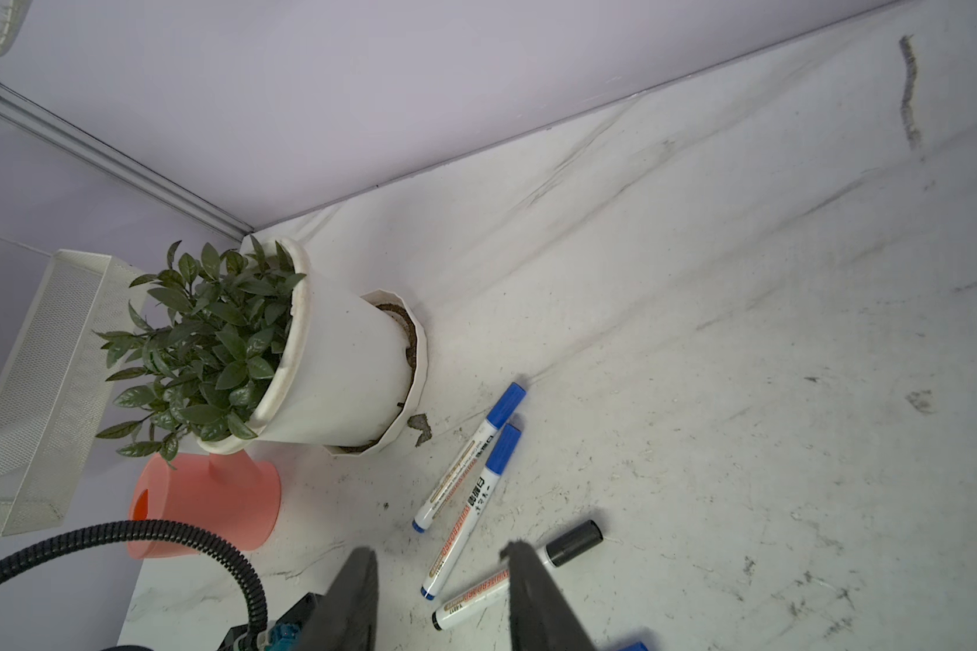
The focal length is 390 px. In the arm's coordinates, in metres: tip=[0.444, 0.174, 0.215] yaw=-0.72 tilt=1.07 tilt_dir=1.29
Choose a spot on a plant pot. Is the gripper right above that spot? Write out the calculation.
Plant pot: pixel (336, 395)
Spot straight below the gripper: (632, 547)
Gap right in the image ≈ -0.175 m
Gap up in the image ≈ 0.101 m
Image right, in the arm's axes = (cos(yaw), sin(yaw)) = (cos(-0.72), sin(-0.72)) = (0.752, -0.659)
Image up, in the arm's axes = (-sin(yaw), cos(yaw)) = (0.659, 0.752)
Move = gap right * image right + gap up * image up = -0.175 * (0.752, -0.659) + 0.101 * (0.659, 0.752) = (-0.065, 0.191) m
Goal = tip + move = (0.444, 0.174) + (-0.065, 0.191) = (0.379, 0.365) m
Distance to move = sqrt((-0.065)^2 + 0.191^2) = 0.202 m
Lined up (within 0.02 m)? 0.202 >= 0.02, so no
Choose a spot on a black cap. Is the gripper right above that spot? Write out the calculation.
Black cap: pixel (581, 538)
Spot straight below the gripper: (632, 547)
Gap right in the image ≈ -0.025 m
Gap up in the image ≈ 0.004 m
Image right, in the arm's axes = (cos(yaw), sin(yaw)) = (cos(-0.72), sin(-0.72)) = (0.752, -0.659)
Image up, in the arm's axes = (-sin(yaw), cos(yaw)) = (0.659, 0.752)
Move = gap right * image right + gap up * image up = -0.025 * (0.752, -0.659) + 0.004 * (0.659, 0.752) = (-0.016, 0.019) m
Goal = tip + move = (0.444, 0.174) + (-0.016, 0.019) = (0.428, 0.193) m
Distance to move = sqrt((-0.016)^2 + 0.019^2) = 0.025 m
Lined up (within 0.02 m)? 0.025 >= 0.02, so no
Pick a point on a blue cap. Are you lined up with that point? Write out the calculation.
Blue cap: pixel (499, 414)
Spot straight below the gripper: (632, 547)
Gap right in the image ≈ -0.074 m
Gap up in the image ≈ 0.086 m
Image right, in the arm's axes = (cos(yaw), sin(yaw)) = (cos(-0.72), sin(-0.72)) = (0.752, -0.659)
Image up, in the arm's axes = (-sin(yaw), cos(yaw)) = (0.659, 0.752)
Move = gap right * image right + gap up * image up = -0.074 * (0.752, -0.659) + 0.086 * (0.659, 0.752) = (0.001, 0.113) m
Goal = tip + move = (0.444, 0.174) + (0.001, 0.113) = (0.445, 0.287) m
Distance to move = sqrt(0.001^2 + 0.113^2) = 0.113 m
Lined up (within 0.02 m)? 0.113 >= 0.02, so no
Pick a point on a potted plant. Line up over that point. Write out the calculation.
Potted plant: pixel (274, 358)
Spot straight below the gripper: (632, 547)
Gap right in the image ≈ -0.177 m
Gap up in the image ≈ 0.114 m
Image right, in the arm's axes = (cos(yaw), sin(yaw)) = (cos(-0.72), sin(-0.72)) = (0.752, -0.659)
Image up, in the arm's axes = (-sin(yaw), cos(yaw)) = (0.659, 0.752)
Move = gap right * image right + gap up * image up = -0.177 * (0.752, -0.659) + 0.114 * (0.659, 0.752) = (-0.058, 0.202) m
Goal = tip + move = (0.444, 0.174) + (-0.058, 0.202) = (0.386, 0.376) m
Distance to move = sqrt((-0.058)^2 + 0.202^2) = 0.210 m
Lined up before the move (within 0.02 m)? 0.210 >= 0.02, so no
